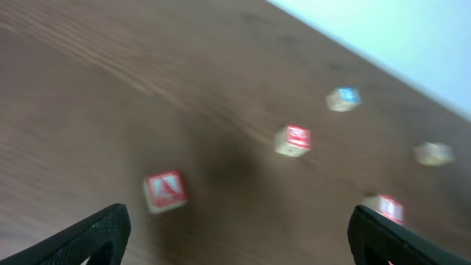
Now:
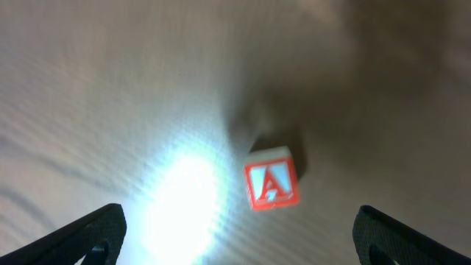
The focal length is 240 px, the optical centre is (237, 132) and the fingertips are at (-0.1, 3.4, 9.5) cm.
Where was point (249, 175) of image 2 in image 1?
[151, 183]
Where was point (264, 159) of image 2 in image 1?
[160, 175]
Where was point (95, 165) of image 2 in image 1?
out of view
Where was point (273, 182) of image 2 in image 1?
[168, 187]
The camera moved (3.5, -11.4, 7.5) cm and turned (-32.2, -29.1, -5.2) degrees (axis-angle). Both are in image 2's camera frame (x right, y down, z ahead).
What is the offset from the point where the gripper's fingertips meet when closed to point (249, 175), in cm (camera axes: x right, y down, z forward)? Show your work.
Same point in image 1: (151, 183)
Lens distortion: small
Without the rotation = (151, 183) rotated by (32.2, 29.1, 5.2) degrees = (281, 39)
Parallax in y = 39 - 175 = -136 px
Pixels from centre = 39 - 132 = -93 px
Depth = (focal length × move down - pixels from centre × move ahead) / parallax = (240 × (-11.4) - (-93) × 7.5) / (-136) = (-2736 - (-697.5)) / (-136) = -2038.5 / (-136) = 15.0 cm
Right of the camera = (x - centre x) × depth / focal length = (249 - 237) × 15.0 / 240 = 0.8 cm
Down from the camera = (y - centre y) × depth / focal length = (175 - 132) × 15.0 / 240 = 2.7 cm
From the fingertips = (right, down, depth) - fingertips = (0.8, 2.7, 15.0) - (-0.1, 3.4, 9.5) = (0.9, -0.7, 5.5) cm
If I closed now, would that point be between the fingertips? no
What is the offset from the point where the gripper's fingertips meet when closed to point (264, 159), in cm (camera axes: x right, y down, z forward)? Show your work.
Same point in image 1: (160, 175)
Lens distortion: small
Without the rotation = (160, 175) rotated by (32.2, 29.1, 5.2) degrees = (290, 31)
Parallax in y = 31 - 159 = -128 px
Pixels from centre = 31 - 132 = -101 px
Depth = (focal length × move down - pixels from centre × move ahead) / parallax = (240 × (-11.4) - (-101) × 7.5) / (-128) = (-2736 - (-757.5)) / (-128) = -1978.5 / (-128) = 15.5 cm
Right of the camera = (x - centre x) × depth / focal length = (264 - 237) × 15.5 / 240 = 1.7 cm
Down from the camera = (y - centre y) × depth / focal length = (159 - 132) × 15.5 / 240 = 1.7 cm
From the fingertips = (right, down, depth) - fingertips = (1.7, 1.7, 15.5) - (-0.1, 3.4, 9.5) = (1.8, -1.7, 6.0) cm
If I closed now, would that point be between the fingertips? no
